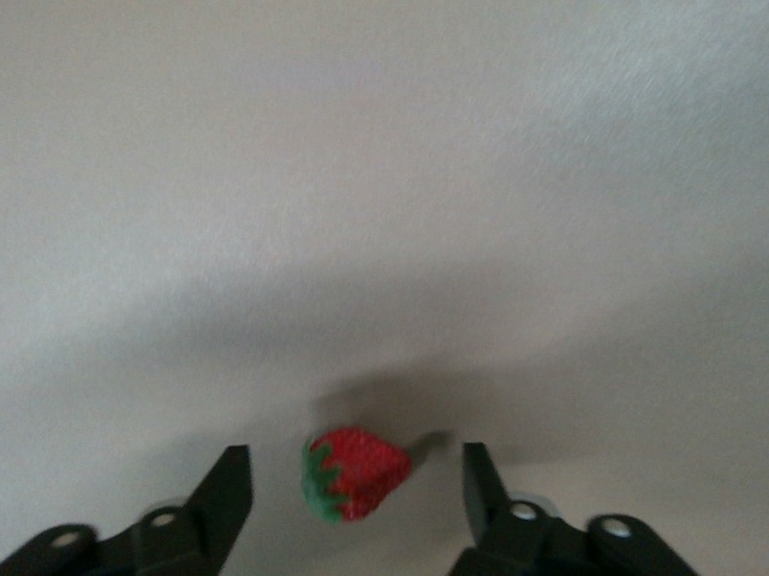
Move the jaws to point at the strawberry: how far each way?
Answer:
0.2 centimeters left, then 0.4 centimeters down
